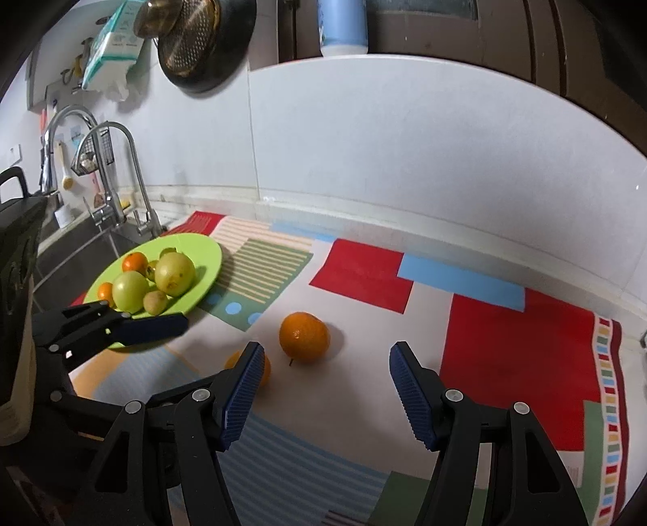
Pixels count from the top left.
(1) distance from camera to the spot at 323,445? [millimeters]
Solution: The depth is 138 mm.
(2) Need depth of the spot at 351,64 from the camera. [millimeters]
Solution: It's roughly 195 mm from the lens.
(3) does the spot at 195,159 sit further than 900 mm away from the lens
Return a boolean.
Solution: false
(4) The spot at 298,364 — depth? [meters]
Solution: Approximately 0.190 m.
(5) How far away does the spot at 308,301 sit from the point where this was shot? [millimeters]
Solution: Depth: 246 mm.
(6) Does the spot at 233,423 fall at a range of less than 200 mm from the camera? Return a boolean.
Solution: true
